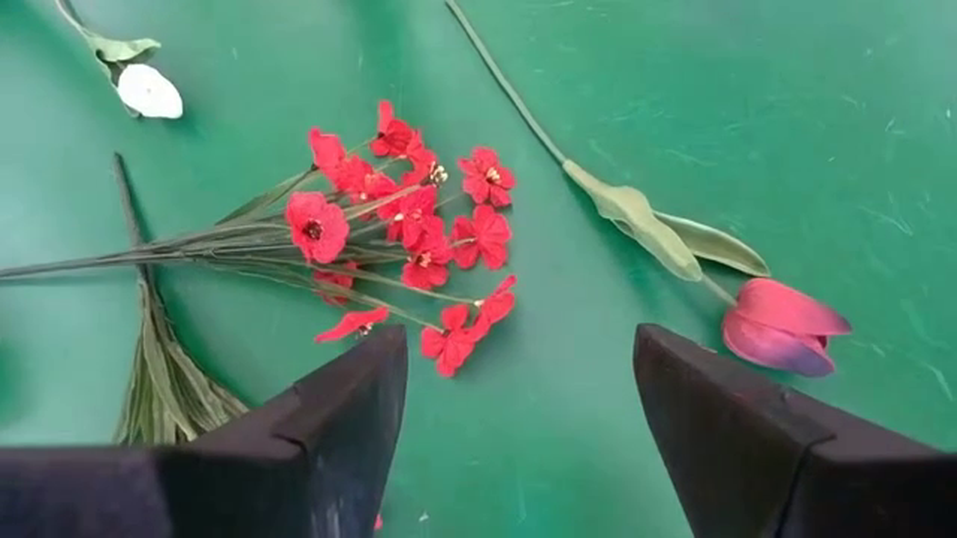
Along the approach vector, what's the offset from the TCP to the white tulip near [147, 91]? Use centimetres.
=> Looks like 24.5 cm.
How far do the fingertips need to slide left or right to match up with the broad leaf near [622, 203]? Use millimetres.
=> Close to 61 mm to the right.
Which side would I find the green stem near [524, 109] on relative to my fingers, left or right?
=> Right, I think.
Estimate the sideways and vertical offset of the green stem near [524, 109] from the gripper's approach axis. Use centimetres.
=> It's 1.9 cm to the right and 4.0 cm up in the gripper's frame.
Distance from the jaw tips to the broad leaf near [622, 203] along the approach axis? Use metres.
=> Around 0.136 m to go.
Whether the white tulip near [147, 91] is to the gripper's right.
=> No.
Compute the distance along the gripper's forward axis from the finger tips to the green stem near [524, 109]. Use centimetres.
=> About 21.9 cm along the axis.
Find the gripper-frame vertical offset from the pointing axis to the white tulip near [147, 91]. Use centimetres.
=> Move 5.1 cm up.
